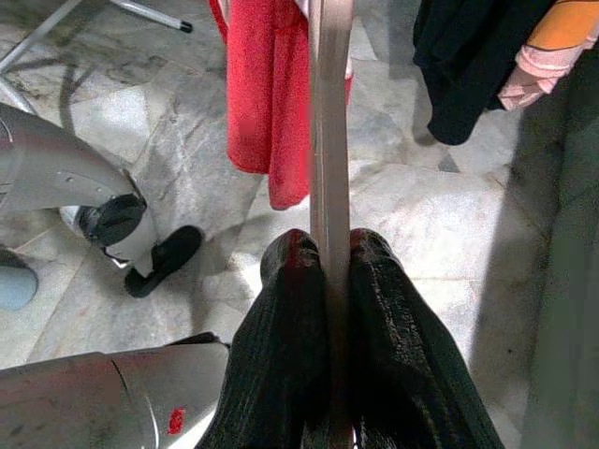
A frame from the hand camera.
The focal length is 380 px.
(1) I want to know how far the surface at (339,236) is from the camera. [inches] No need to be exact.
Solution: Roughly 3in.
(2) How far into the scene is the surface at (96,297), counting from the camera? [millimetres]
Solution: Roughly 753mm.
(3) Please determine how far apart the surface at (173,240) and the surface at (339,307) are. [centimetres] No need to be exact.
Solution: roughly 72cm
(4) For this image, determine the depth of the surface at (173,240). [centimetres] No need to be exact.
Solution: That's 75cm.
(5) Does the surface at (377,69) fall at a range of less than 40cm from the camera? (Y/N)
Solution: N
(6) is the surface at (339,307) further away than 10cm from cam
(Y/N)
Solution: N
